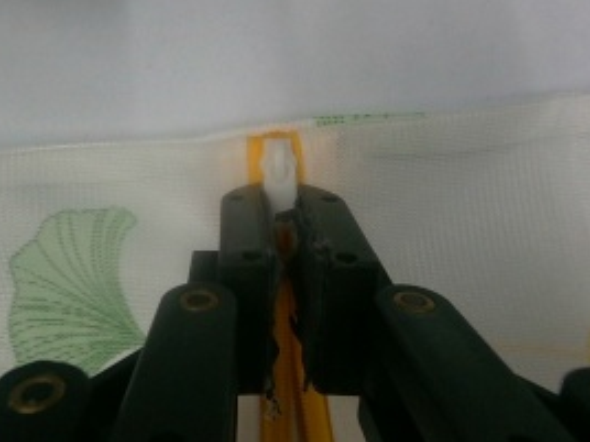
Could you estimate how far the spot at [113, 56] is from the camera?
12.3 cm.
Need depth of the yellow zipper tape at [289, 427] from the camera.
9.4 cm.
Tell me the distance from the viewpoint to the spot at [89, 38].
12.3 cm.
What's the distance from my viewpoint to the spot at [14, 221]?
11.5 cm.
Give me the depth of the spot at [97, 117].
12.0 cm.
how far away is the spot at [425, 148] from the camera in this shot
12.9 cm.
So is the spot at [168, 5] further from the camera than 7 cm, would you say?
Yes.
